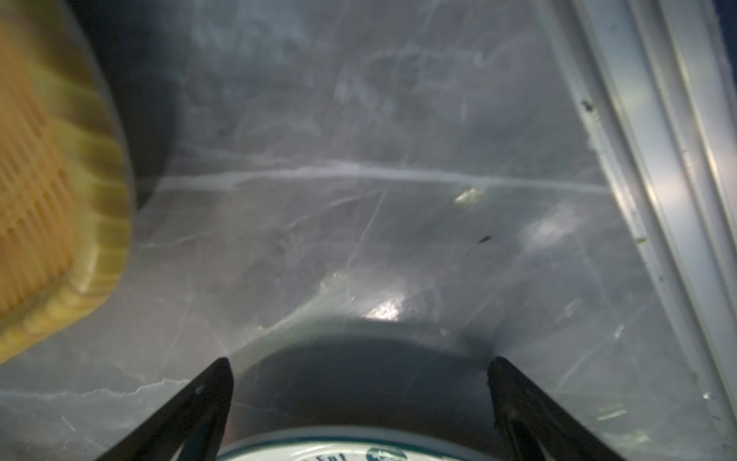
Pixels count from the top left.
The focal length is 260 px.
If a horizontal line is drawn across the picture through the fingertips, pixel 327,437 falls below it.
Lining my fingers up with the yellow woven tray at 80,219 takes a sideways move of 70 millimeters left.
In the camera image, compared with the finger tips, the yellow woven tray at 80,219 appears higher.
